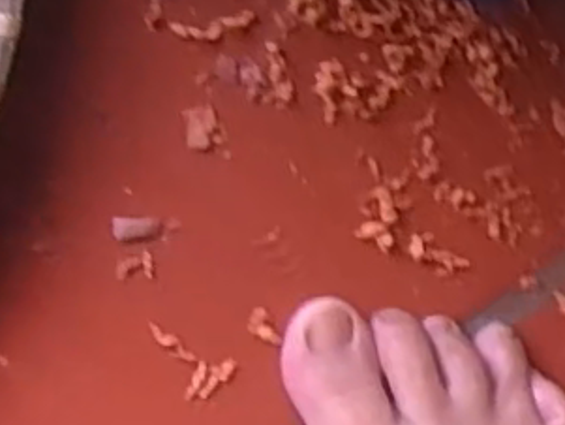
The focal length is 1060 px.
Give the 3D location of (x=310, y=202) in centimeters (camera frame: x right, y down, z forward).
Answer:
(0.8, -0.3, 32.8)

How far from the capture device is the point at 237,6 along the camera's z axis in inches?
12.43

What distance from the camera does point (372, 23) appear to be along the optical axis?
32.3 cm

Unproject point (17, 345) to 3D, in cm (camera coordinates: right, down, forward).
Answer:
(-7.8, 3.9, 30.8)

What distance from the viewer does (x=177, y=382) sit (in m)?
0.322

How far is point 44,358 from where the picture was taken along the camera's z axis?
0.311 meters

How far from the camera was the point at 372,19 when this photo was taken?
32.2 centimetres

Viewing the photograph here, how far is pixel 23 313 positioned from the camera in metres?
0.307

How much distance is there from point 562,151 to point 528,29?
4.1cm

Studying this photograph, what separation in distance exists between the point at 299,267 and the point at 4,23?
0.389 feet

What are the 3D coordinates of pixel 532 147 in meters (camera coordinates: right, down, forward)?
(0.078, -0.021, 0.346)

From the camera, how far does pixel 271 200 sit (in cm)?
32.5

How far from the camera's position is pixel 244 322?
0.325 metres

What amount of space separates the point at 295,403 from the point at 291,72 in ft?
0.326

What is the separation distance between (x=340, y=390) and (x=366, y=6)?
0.115m

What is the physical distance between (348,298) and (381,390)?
0.098 feet

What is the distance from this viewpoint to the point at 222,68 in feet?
1.034

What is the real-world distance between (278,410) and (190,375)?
1.17 inches
